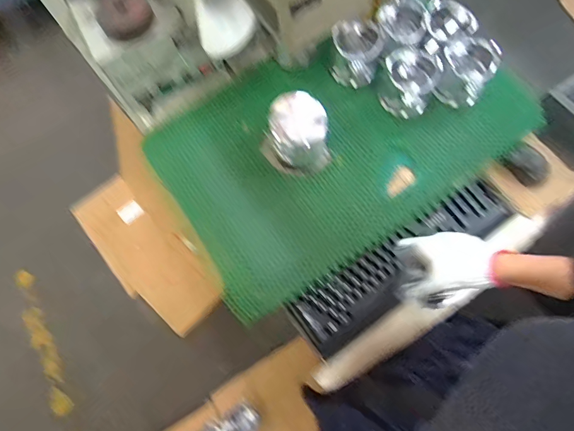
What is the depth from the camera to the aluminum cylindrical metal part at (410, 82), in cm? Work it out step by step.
Edges: (420, 49), (392, 115)
Actual size parallel to the image plane ≈ 13.4 cm
Size in pixels = √((420 - 392)² + (115 - 49)²) = 72 px
Focal length ≈ 380 px
Distance from the camera = focal length × actual size / size in pixels = 380 × 13.4 / 72 = 70.7 cm
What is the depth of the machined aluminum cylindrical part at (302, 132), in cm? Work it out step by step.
Edges: (300, 90), (300, 172)
Actual size parallel to the image plane ≈ 14.1 cm
Size in pixels = 172 - 90 = 82 px
Distance from the camera = focal length × actual size / size in pixels = 380 × 14.1 / 82 = 65.3 cm
